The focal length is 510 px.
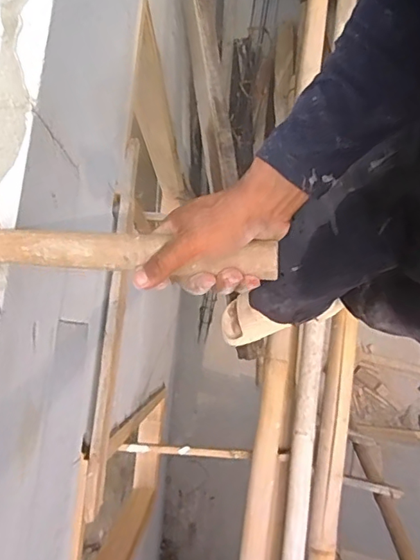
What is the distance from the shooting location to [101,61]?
62.50 inches

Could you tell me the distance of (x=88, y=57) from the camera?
1.551 meters

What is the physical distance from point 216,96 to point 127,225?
560 mm

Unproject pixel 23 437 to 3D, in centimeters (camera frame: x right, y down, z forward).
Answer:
(-21.5, 17.9, 61.7)

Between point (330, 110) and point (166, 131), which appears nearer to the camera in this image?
point (330, 110)

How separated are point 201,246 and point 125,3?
4.679 ft

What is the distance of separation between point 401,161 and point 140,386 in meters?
1.442

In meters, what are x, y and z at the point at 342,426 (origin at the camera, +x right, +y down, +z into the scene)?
(0.342, 0.371, 1.365)

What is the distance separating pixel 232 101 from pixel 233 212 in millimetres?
1944

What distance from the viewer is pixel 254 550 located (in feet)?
4.385

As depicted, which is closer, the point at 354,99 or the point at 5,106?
the point at 354,99

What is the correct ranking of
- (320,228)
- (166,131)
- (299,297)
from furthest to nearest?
(166,131)
(299,297)
(320,228)

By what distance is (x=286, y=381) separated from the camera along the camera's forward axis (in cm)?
137.9

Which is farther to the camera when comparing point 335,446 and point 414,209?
point 335,446

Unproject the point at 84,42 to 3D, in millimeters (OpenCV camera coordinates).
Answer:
(-385, -732, 1511)

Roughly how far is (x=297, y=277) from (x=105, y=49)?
1.216m

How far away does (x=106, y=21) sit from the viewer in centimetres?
151.9

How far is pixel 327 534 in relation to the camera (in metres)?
1.323

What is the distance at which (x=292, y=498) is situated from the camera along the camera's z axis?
1.343 m

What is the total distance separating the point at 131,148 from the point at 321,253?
1.618 feet

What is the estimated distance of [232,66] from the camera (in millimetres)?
2137

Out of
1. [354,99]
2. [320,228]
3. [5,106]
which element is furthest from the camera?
[320,228]

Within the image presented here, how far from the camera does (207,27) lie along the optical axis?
136.2cm
